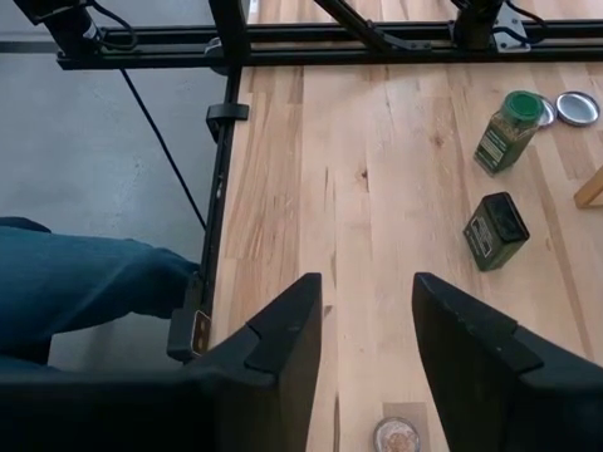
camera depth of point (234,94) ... 618 mm
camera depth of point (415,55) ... 613 mm
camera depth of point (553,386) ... 52 mm
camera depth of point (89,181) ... 1466 mm
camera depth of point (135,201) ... 1414 mm
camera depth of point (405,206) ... 510 mm
